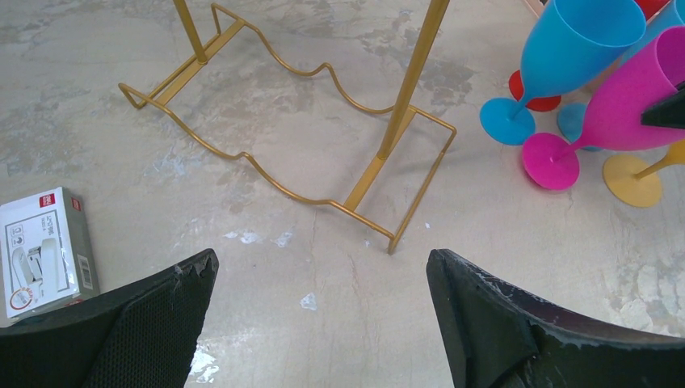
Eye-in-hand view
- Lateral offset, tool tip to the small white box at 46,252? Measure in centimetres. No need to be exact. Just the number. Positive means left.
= +26
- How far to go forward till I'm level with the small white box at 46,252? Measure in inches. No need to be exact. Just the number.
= 3
